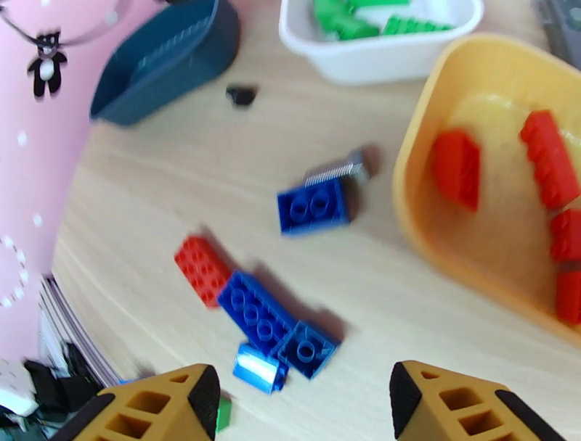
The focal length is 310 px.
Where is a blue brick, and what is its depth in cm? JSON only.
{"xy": [311, 209], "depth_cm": 21.5}
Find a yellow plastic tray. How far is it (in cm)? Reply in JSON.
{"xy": [489, 80], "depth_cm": 17.0}
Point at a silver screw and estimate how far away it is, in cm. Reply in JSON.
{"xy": [351, 166], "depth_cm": 20.9}
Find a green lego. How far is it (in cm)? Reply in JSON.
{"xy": [226, 409], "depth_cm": 23.2}
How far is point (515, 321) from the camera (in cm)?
16.2
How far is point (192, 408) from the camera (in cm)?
6.8
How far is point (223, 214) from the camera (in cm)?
27.2
